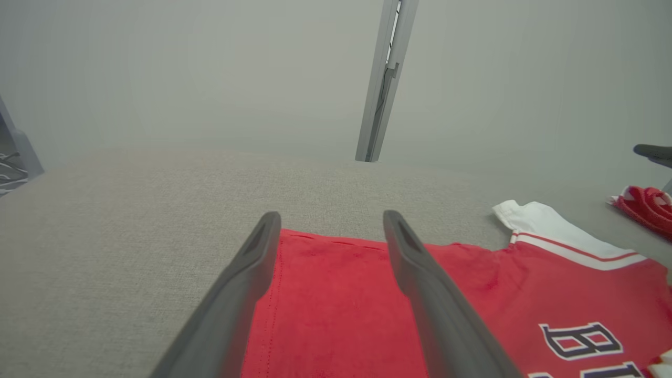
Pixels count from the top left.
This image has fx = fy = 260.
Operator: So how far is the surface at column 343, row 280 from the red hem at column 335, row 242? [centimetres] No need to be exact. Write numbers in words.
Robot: four centimetres
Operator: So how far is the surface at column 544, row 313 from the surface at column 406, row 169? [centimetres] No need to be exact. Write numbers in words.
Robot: twenty-seven centimetres
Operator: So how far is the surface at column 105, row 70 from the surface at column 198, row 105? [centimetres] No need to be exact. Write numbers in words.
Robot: twenty-one centimetres
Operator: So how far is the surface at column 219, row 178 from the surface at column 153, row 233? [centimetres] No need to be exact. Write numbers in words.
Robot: eleven centimetres
